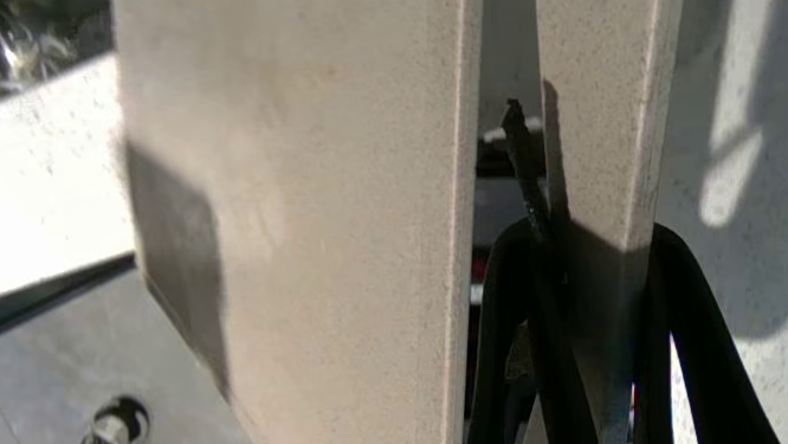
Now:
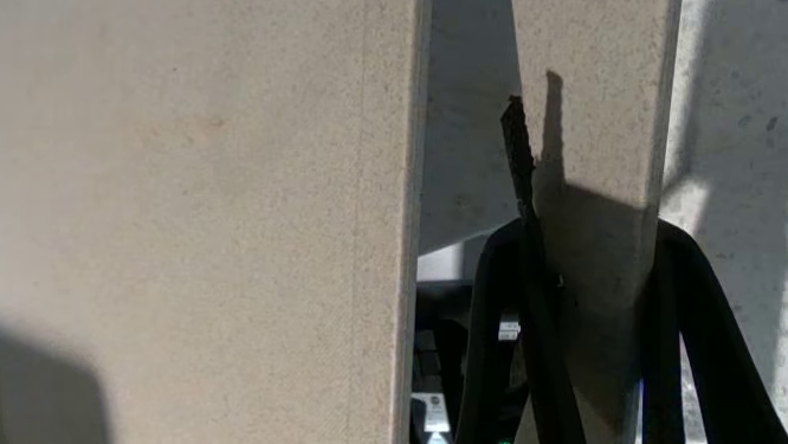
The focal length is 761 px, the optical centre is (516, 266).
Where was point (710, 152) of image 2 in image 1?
[671, 72]
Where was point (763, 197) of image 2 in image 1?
[707, 107]
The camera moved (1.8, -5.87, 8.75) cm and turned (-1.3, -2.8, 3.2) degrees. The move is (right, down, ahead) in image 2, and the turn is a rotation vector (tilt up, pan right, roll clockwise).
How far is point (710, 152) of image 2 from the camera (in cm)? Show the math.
Same point in image 1: (671, 72)
Lens distortion: small
Without the rotation = (671, 72) rotated by (1.3, 2.8, -3.2) degrees = (699, 42)
Parallax in y = 42 − 152 = -110 px
Pixels from centre = 42 − 266 = -224 px
Depth = (focal length × move down − pixels from centre × move ahead) ÷ parallax = (761 × (-5.87) − (-224) × 8.75) ÷ (-110) = (-4467.07 − (-1960)) ÷ (-110) = -2507.07 ÷ (-110) = 22.8 cm
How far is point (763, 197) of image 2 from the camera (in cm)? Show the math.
Same point in image 1: (707, 107)
Lens distortion: small
Without the rotation = (707, 107) rotated by (1.3, 2.8, -3.2) degrees = (738, 75)
Parallax in y = 75 − 197 = -122 px
Pixels from centre = 75 − 266 = -191 px
Depth = (focal length × move down − pixels from centre × move ahead) ÷ parallax = (761 × (-5.87) − (-191) × 8.75) ÷ (-122) = (-4467.07 − (-1671.25)) ÷ (-122) = -2795.82 ÷ (-122) = 22.9 cm
